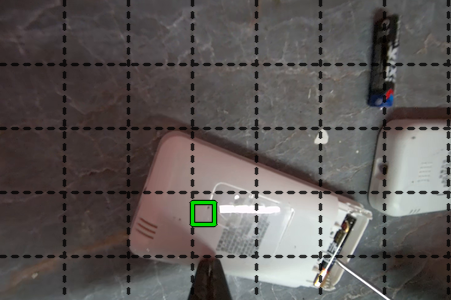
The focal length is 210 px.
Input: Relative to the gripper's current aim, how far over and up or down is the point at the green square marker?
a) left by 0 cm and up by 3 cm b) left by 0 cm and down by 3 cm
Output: a
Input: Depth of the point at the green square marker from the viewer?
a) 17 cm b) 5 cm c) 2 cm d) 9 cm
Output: d
